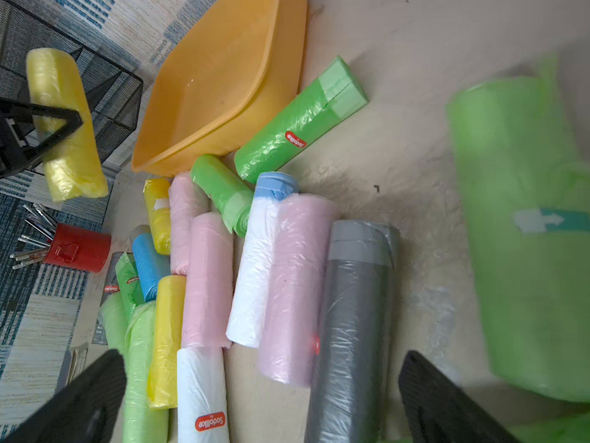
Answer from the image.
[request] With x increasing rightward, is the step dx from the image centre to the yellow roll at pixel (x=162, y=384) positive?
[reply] No
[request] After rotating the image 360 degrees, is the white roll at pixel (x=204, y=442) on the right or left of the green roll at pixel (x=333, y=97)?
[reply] Left
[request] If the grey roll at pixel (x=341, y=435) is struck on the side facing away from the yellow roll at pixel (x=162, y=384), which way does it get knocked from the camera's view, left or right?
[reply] Left
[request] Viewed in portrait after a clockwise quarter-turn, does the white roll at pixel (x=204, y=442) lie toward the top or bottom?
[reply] Top
